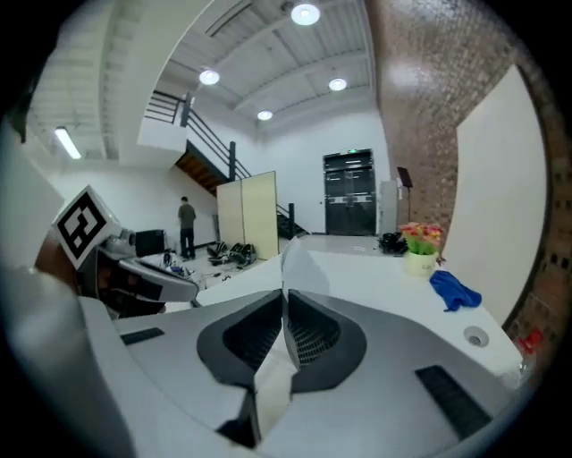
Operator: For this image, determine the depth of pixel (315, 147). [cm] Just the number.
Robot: 509.9
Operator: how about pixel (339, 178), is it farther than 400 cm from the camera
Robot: Yes.
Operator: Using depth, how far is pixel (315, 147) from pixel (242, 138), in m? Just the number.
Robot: 3.214
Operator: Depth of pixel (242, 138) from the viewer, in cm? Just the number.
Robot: 517.0
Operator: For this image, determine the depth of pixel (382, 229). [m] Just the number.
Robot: 3.568
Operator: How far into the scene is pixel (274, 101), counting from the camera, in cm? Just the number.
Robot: 468.8
